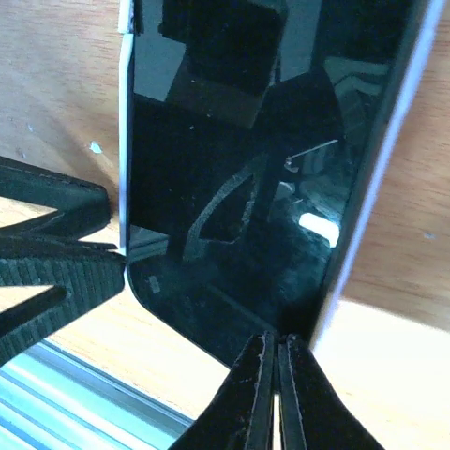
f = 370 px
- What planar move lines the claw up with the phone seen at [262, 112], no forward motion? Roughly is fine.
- Left 0 inches; up 2 inches
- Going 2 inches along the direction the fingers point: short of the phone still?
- Nope
